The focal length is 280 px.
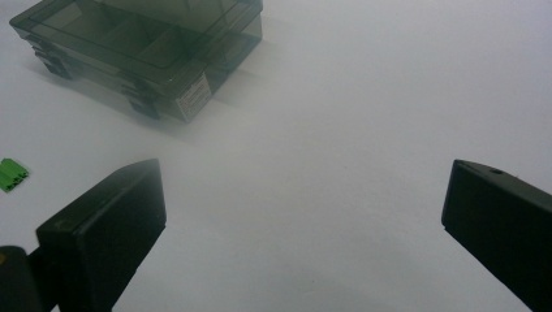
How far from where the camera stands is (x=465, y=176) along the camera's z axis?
0.082m

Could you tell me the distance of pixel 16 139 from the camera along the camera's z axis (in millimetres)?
243

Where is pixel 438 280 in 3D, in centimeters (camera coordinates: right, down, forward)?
(9.4, 7.2, 16.2)

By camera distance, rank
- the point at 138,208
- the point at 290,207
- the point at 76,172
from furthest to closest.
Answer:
1. the point at 76,172
2. the point at 290,207
3. the point at 138,208

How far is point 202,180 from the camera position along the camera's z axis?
0.682ft

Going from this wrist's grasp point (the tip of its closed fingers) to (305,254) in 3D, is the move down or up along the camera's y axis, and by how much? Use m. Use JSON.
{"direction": "down", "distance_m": 0.054}

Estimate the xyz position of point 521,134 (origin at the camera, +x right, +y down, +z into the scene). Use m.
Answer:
(0.185, -0.016, 0.211)

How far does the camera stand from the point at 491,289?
0.158 m

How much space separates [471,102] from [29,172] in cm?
36.1

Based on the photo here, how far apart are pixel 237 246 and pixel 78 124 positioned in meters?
0.185

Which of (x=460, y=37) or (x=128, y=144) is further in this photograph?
(x=460, y=37)

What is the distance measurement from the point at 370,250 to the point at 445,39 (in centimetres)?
22.5

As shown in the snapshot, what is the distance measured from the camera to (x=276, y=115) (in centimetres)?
23.5

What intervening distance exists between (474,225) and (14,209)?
0.278m

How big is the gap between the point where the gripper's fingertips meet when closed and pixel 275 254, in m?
0.084

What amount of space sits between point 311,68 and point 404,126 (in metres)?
0.099

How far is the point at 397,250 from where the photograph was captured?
0.172 metres

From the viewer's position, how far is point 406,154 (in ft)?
0.682

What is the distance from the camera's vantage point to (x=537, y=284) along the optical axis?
0.064m

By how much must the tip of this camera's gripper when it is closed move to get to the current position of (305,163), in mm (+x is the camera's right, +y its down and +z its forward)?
(13, -1, 97)

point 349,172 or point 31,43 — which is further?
point 31,43

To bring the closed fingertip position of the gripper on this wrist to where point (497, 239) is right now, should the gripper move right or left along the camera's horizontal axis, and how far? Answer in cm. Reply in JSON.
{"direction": "right", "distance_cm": 4.9}

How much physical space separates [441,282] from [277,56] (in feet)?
0.737

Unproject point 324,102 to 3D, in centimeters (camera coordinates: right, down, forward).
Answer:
(4.2, -4.5, 24.0)

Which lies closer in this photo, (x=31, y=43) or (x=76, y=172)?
(x=76, y=172)

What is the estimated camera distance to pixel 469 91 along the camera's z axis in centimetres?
23.6

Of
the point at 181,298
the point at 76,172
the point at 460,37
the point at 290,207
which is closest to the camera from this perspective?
the point at 181,298
